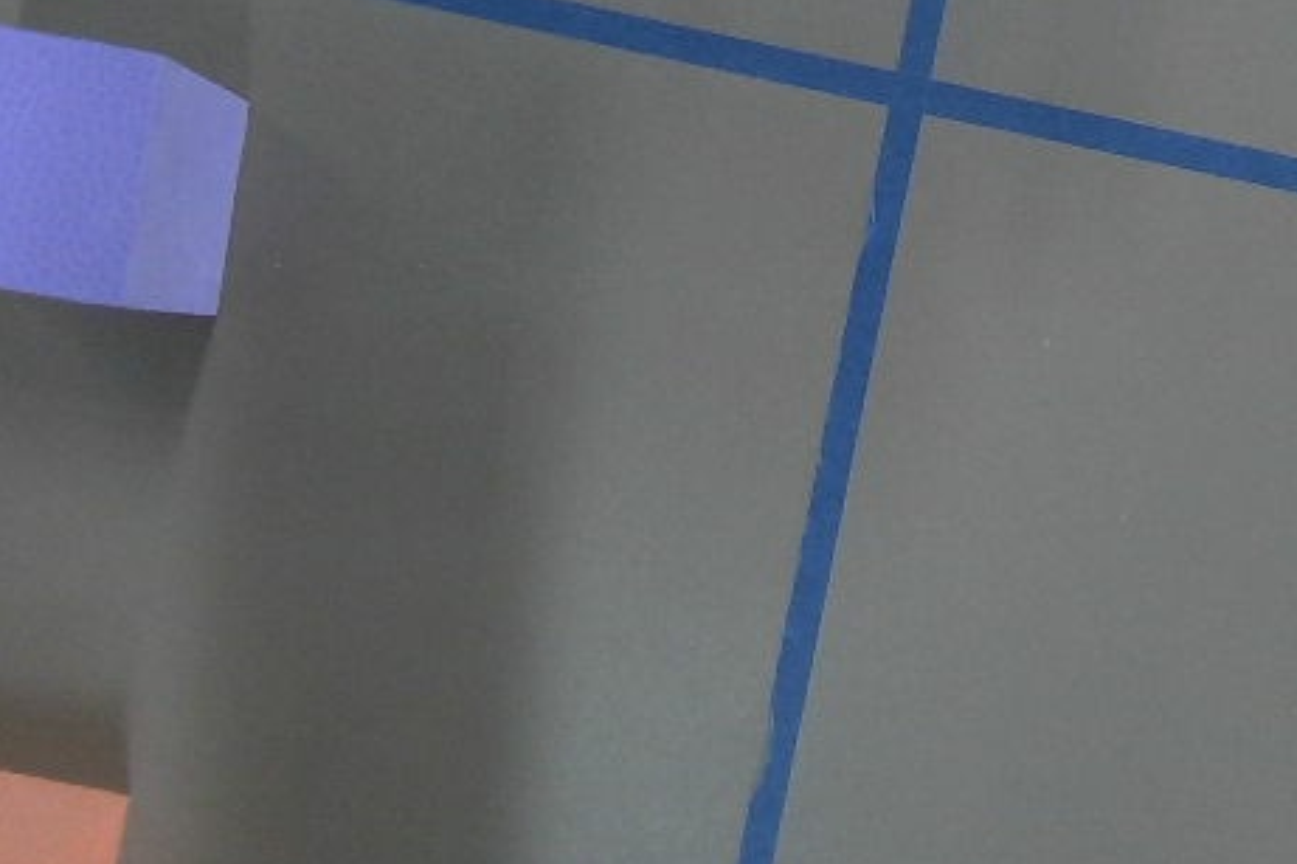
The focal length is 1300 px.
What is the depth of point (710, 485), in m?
0.376
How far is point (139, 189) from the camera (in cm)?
30.8
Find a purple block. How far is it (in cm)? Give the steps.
Position in the image: (54, 167)
Edge pixels: (39, 294), (81, 39)
Size in pixels = √((81 − 39)² + (294 − 39)²) = 258 px
Real size ≈ 6.1 cm
Depth = focal length × real size ÷ size in pixels = 1300 × 6.1 ÷ 258 = 30.7 cm
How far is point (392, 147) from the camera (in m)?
0.369
